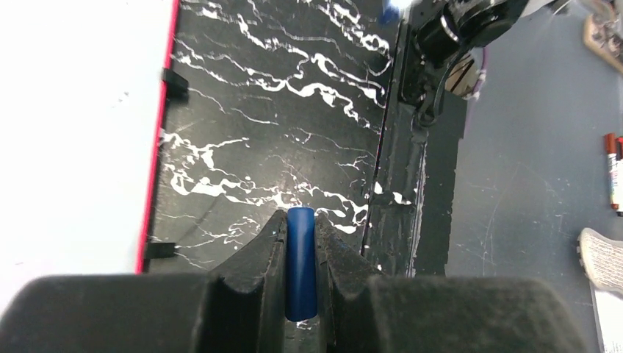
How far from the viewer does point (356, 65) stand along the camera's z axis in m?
0.412

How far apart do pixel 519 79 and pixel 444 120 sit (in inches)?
7.80

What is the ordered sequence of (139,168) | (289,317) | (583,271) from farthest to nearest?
(583,271) > (139,168) > (289,317)

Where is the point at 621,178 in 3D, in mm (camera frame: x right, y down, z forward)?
(558, -2, 555)

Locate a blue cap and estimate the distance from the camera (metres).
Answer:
[300, 265], 0.116 metres

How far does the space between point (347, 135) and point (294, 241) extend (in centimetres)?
28.2

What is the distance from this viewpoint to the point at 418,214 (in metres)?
0.399

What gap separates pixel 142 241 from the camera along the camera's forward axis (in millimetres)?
261

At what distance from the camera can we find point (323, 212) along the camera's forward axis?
35.6cm

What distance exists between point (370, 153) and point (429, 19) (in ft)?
0.640

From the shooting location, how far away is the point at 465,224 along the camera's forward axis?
424 mm

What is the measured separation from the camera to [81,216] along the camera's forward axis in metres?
0.213

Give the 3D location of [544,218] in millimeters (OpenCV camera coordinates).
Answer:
(367, 60, 482)

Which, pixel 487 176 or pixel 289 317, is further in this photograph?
pixel 487 176

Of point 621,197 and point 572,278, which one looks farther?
point 621,197

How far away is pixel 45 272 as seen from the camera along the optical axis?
19.0cm

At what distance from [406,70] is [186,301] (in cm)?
45.5

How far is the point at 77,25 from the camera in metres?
0.218
